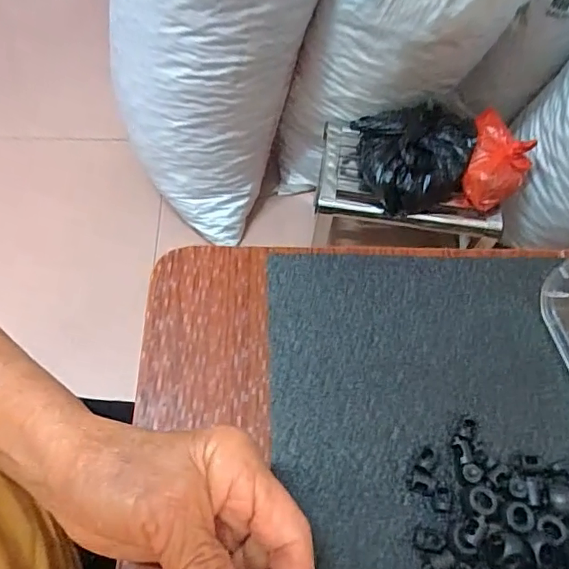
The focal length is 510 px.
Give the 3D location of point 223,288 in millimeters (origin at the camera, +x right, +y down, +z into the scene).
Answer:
(-40, 2, 334)

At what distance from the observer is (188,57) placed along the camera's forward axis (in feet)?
2.48

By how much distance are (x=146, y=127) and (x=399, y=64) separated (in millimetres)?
420

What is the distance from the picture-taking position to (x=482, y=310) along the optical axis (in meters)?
0.33

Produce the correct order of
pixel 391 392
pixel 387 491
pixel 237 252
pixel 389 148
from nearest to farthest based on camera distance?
pixel 387 491, pixel 391 392, pixel 237 252, pixel 389 148

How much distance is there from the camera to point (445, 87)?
81.4 cm

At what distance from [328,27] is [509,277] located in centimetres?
62.6

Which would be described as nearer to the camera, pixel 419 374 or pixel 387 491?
pixel 387 491

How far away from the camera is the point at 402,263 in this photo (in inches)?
13.36

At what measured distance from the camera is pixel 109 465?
0.20 metres

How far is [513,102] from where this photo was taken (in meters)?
0.92

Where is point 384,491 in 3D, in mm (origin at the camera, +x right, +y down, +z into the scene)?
(52, 107, 266)

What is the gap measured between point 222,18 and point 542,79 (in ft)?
1.79

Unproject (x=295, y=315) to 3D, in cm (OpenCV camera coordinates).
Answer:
(0.6, 1.9, 31.3)

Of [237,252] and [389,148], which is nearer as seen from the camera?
[237,252]

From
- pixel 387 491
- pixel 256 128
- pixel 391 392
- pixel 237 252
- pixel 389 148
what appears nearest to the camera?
pixel 387 491

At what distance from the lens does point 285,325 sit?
31.0 centimetres

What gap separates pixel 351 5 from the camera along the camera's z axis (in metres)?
0.74

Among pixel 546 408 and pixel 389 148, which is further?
pixel 389 148

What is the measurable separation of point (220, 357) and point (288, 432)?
0.06m

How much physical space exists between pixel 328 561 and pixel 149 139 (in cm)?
77.7

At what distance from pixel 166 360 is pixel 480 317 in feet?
0.64

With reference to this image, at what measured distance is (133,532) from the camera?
0.20 m
